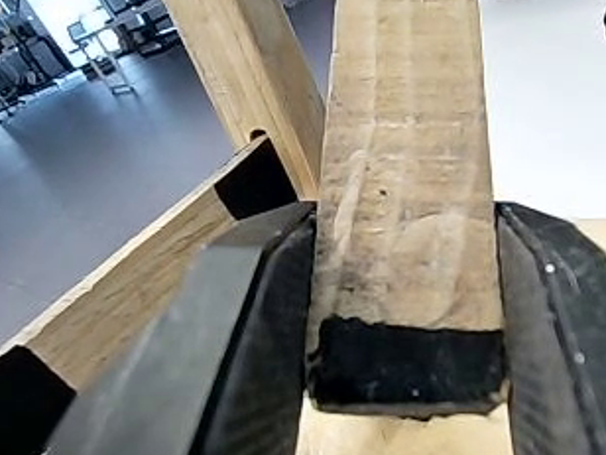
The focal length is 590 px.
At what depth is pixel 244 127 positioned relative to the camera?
0.202m

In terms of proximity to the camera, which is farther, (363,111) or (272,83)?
(272,83)

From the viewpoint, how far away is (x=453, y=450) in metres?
0.210

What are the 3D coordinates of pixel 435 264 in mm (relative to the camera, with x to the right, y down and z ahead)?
(20, 6, 91)

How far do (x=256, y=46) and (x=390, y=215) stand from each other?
10.5 centimetres

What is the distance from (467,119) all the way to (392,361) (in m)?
0.045

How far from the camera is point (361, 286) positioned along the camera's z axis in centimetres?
9.1

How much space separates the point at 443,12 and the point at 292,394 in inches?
3.10

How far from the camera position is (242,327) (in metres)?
0.068

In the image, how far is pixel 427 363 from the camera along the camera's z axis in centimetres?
8.4

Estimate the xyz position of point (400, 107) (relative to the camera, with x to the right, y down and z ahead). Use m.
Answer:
(0.018, -0.022, 0.106)

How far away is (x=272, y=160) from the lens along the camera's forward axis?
0.197 metres

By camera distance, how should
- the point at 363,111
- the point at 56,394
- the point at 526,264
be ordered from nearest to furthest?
the point at 526,264 → the point at 363,111 → the point at 56,394

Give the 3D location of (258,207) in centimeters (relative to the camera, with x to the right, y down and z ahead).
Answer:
(-1.3, -0.6, 19.3)

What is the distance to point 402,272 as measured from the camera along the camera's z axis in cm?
9.1

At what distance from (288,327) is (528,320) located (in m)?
0.031

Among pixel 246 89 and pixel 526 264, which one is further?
pixel 246 89

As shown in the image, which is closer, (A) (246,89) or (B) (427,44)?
(B) (427,44)

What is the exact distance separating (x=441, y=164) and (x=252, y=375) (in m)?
0.050

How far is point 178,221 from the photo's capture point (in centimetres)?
17.6

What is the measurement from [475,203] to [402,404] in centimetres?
3.3

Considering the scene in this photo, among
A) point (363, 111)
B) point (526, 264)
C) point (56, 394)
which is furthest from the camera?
point (56, 394)

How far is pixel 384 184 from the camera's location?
99 mm
